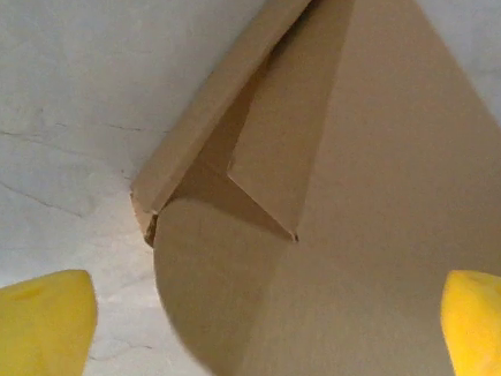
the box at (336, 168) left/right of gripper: right
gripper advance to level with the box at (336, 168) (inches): 2.5
